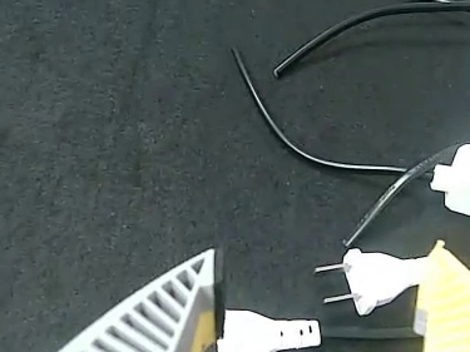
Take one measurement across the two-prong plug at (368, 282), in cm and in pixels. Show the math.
Physical span ≈ 2.5 cm
Edges: (364, 316), (372, 252)
Span in pixels = √((372 - 364)² + (316 - 252)²) = 64 px
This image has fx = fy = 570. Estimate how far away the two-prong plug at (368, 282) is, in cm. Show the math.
Distance = focal length × physical span / span in pixels = 570 × 2.5 / 64 = 22.3 cm
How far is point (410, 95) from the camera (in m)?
0.274
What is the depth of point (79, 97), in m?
0.267
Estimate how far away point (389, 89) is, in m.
0.275
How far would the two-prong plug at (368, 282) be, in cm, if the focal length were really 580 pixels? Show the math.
Distance = focal length × physical span / span in pixels = 580 × 2.5 / 64 = 22.7 cm
